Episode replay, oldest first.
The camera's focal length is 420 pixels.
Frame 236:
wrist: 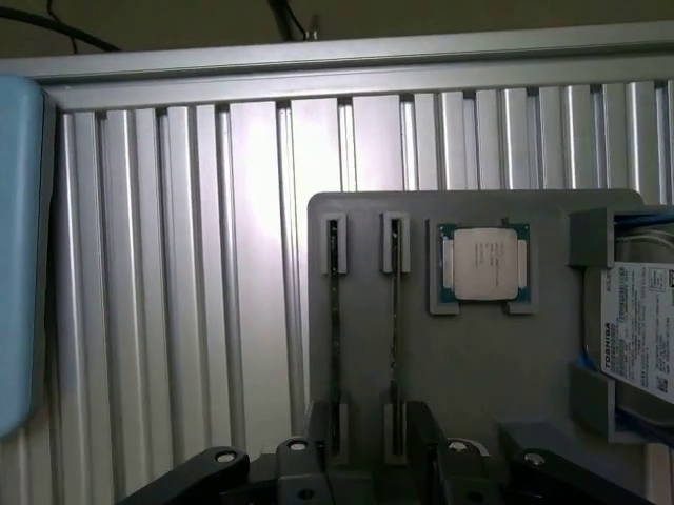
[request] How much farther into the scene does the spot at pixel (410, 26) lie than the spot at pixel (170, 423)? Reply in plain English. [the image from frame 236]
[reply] Something like 88.6 cm.
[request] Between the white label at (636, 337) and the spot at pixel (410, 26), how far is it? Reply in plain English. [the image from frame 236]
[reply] Looks like 117.5 cm.
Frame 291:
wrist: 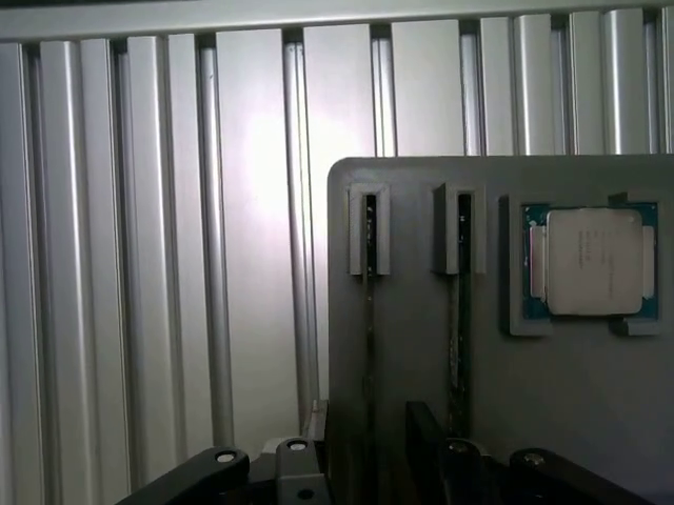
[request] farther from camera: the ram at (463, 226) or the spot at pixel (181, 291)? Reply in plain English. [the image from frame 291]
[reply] Farther: the spot at pixel (181, 291)
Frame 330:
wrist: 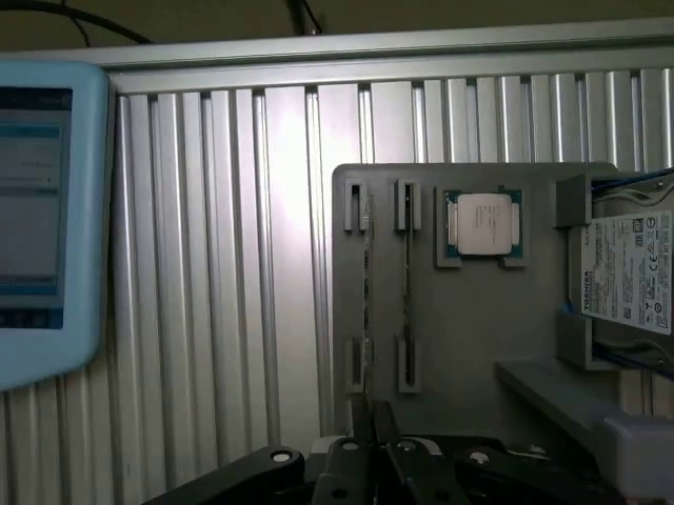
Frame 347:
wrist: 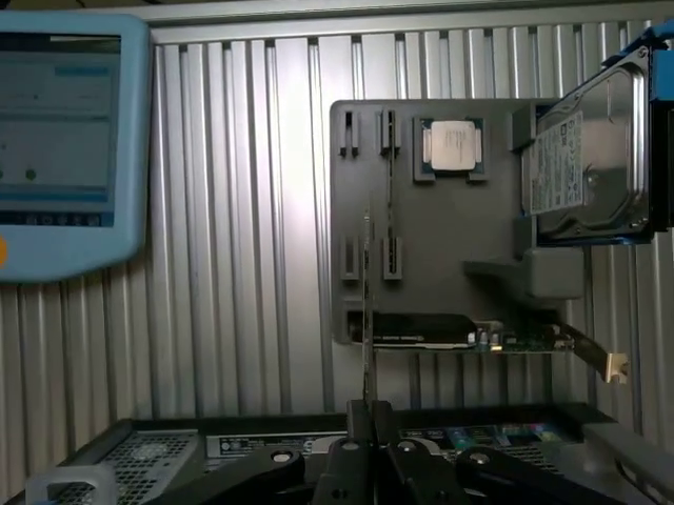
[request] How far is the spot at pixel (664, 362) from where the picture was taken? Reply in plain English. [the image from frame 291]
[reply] Somewhere near 17.5 cm.
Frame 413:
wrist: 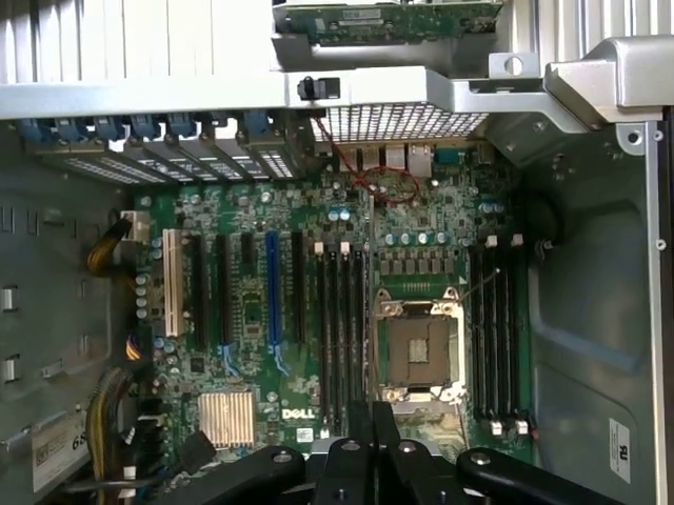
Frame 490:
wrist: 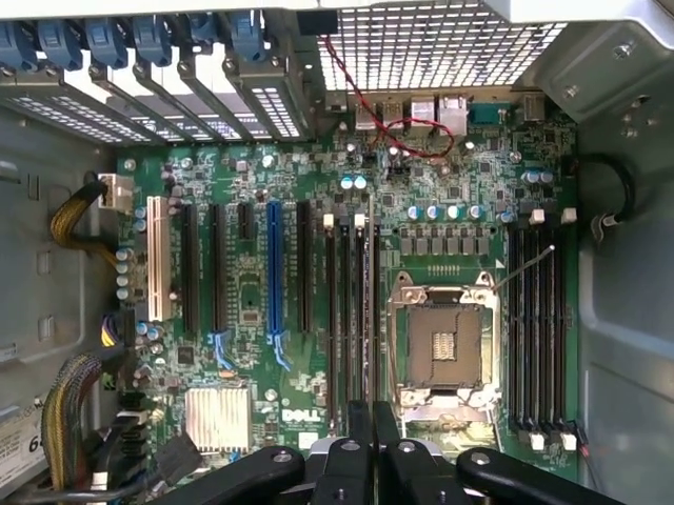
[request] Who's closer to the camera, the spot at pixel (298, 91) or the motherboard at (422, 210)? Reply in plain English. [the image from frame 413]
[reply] That's the spot at pixel (298, 91).
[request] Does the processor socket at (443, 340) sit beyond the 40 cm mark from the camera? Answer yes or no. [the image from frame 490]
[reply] no
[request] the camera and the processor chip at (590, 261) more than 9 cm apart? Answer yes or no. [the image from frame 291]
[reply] yes
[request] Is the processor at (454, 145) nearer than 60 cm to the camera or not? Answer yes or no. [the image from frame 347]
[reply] yes
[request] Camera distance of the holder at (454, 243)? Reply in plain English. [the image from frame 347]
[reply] The holder at (454, 243) sits about 36.8 cm away.
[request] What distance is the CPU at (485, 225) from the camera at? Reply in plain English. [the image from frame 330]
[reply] 28.5 cm.
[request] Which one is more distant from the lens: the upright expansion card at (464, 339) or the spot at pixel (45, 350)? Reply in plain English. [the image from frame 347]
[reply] The spot at pixel (45, 350) is deeper.
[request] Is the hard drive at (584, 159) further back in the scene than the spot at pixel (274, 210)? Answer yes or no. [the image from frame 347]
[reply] no
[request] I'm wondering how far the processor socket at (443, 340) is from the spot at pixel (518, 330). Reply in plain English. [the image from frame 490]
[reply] I get 5.1 cm.
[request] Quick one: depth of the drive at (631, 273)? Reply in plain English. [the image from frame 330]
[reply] Roughly 22.7 cm.
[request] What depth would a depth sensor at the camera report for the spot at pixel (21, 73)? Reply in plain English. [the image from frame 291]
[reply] Somewhere near 18.8 cm.
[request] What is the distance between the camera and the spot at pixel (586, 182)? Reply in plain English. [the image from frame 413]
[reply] Estimated at 24.9 cm.
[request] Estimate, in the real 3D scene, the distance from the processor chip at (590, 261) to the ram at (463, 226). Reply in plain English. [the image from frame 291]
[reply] Estimated: 5.3 cm.
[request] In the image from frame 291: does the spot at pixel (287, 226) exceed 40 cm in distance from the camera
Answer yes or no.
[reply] no
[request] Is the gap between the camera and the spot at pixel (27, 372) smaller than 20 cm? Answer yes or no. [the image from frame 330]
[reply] no
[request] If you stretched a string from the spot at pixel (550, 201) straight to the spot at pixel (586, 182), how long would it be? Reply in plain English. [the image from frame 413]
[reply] I get 4.9 cm.
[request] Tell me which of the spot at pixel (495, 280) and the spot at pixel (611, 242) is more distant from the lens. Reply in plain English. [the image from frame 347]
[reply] The spot at pixel (495, 280) is the farther one.
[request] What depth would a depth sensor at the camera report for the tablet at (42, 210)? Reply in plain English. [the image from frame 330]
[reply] It's roughly 28.0 cm from the lens.
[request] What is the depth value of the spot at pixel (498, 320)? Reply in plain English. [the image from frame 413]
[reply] Around 33.7 cm.
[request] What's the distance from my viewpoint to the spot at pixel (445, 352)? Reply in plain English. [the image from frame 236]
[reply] The camera is 25.6 cm from the spot at pixel (445, 352).
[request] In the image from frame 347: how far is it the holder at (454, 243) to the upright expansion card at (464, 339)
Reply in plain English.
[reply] Looks like 10.2 cm.
